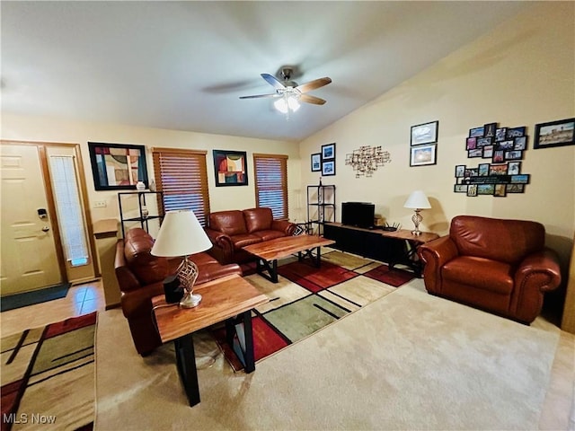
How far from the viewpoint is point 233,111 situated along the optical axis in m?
3.80

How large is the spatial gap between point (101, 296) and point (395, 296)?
12.4 ft

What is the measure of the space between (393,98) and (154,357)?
15.3 ft

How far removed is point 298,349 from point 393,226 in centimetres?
293

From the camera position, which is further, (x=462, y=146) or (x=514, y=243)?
(x=462, y=146)

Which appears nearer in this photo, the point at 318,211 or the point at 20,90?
the point at 20,90

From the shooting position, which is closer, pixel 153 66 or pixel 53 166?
pixel 153 66

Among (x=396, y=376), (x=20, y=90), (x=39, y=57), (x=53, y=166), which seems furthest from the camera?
(x=53, y=166)

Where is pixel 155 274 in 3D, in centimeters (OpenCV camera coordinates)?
(-112, 50, 197)

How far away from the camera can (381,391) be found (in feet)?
5.24

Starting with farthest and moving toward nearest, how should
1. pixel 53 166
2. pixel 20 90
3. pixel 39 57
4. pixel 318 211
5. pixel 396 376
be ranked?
1. pixel 318 211
2. pixel 53 166
3. pixel 20 90
4. pixel 39 57
5. pixel 396 376

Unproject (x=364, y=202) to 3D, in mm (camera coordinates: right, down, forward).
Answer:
(1505, -255, 4543)

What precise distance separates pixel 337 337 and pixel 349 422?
77 centimetres

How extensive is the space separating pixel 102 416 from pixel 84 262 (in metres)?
2.96

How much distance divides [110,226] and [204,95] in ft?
7.08

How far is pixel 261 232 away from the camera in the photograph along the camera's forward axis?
4.63m

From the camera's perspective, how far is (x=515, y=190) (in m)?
2.82

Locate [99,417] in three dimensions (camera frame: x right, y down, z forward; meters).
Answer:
(-1.18, 1.27, 1.46)

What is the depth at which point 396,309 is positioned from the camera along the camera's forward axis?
8.41 ft

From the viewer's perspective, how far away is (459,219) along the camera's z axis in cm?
306

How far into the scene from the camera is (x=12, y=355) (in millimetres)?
2006

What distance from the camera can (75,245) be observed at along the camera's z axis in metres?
3.52

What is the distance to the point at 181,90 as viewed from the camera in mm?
3016
